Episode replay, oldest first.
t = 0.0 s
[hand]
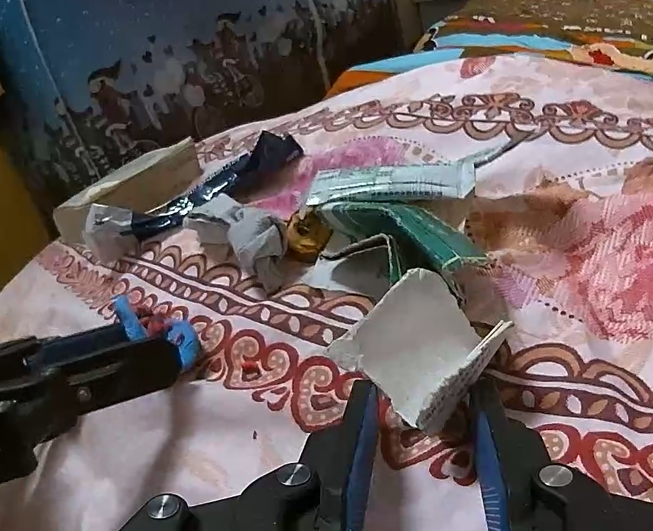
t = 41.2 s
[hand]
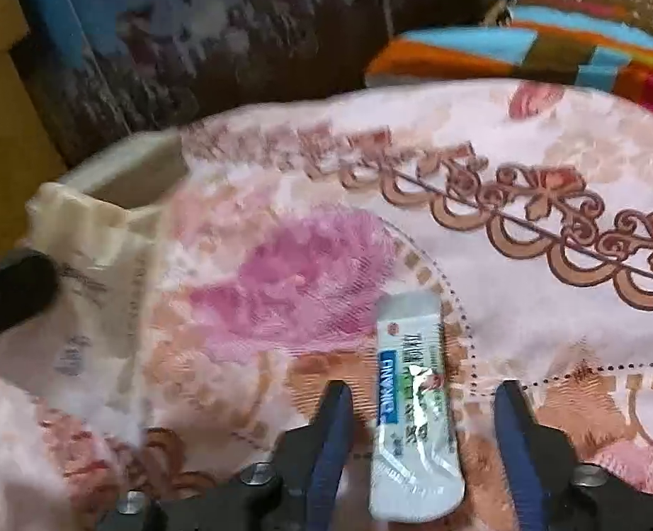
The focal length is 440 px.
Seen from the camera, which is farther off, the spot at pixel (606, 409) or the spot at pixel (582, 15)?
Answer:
the spot at pixel (582, 15)
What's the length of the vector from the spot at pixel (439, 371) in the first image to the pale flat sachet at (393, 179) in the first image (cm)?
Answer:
9 cm
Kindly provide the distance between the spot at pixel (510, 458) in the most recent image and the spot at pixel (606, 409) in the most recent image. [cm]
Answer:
4 cm
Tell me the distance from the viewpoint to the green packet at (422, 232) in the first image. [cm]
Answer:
14 cm
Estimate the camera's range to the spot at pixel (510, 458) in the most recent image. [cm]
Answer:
9 cm
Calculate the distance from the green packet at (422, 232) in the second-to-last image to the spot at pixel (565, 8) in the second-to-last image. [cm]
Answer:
138 cm
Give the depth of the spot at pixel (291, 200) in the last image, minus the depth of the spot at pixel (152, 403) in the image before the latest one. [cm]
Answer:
5 cm
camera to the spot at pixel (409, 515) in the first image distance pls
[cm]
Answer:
9 cm
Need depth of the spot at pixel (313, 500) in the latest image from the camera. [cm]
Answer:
7 cm
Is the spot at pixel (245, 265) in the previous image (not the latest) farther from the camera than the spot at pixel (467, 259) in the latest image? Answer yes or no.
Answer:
yes
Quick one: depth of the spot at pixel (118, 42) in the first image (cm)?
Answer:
73 cm
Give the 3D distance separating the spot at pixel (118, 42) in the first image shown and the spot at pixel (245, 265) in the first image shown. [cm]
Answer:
81 cm
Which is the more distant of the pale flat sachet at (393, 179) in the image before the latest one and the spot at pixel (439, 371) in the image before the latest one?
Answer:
the pale flat sachet at (393, 179) in the image before the latest one
